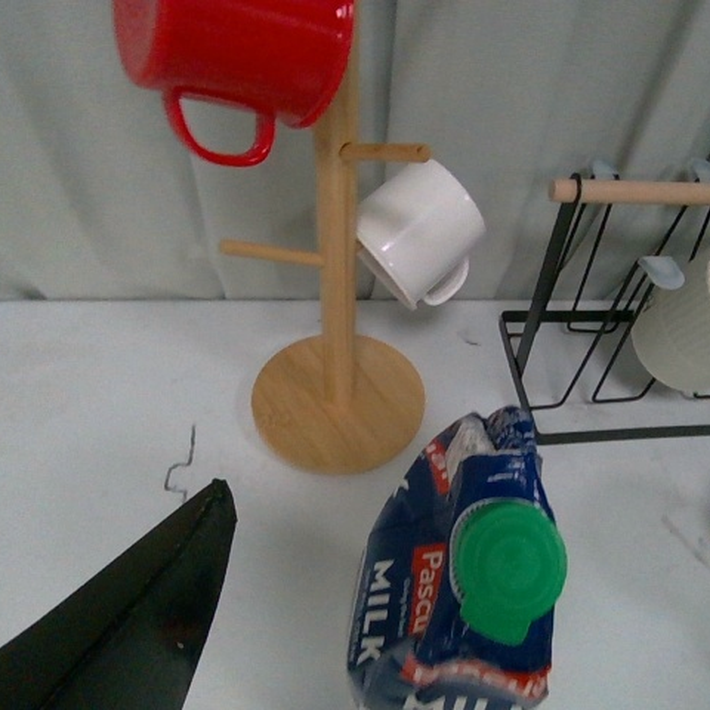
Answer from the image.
Would the gripper still be short of the milk near (447, 593) after advancing 2 inches in the direction it points? (Y/N)
Answer:
N
From what the wrist cam shows, up or down to be dead-on the milk near (447, 593)?
Answer:
down
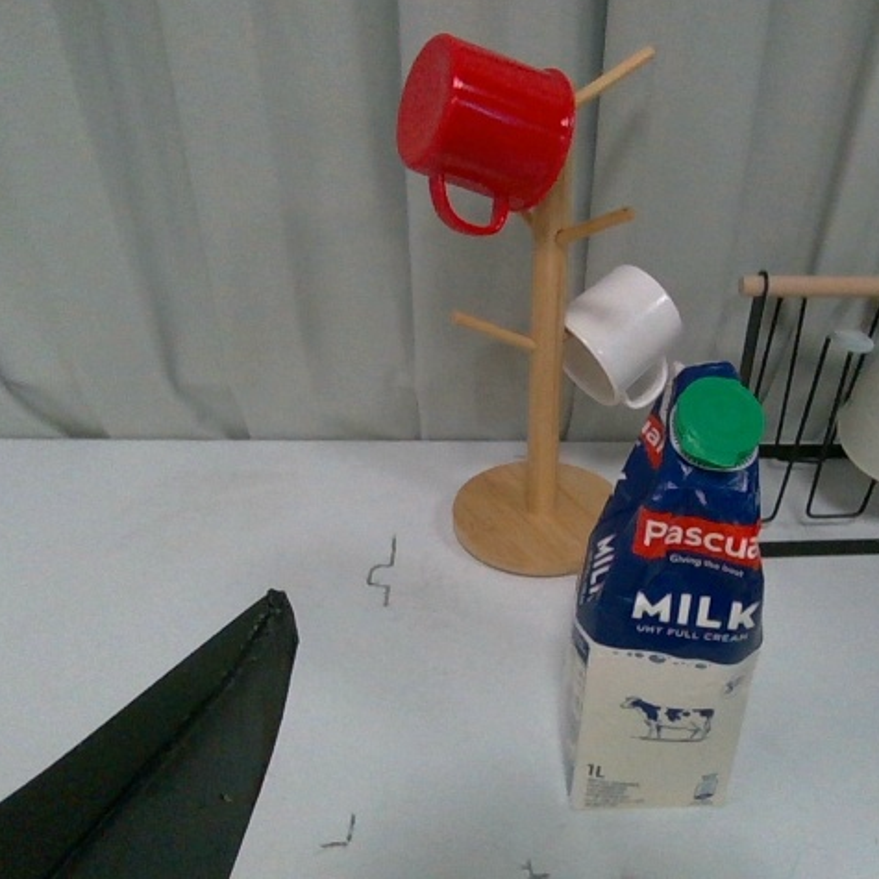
Would the gripper still be short of the milk near (668, 631) after advancing 6 inches in the direction it points? (Y/N)
Answer:
N
From what the wrist cam shows, up or down to be dead-on the milk near (668, 631)?
Answer:
down
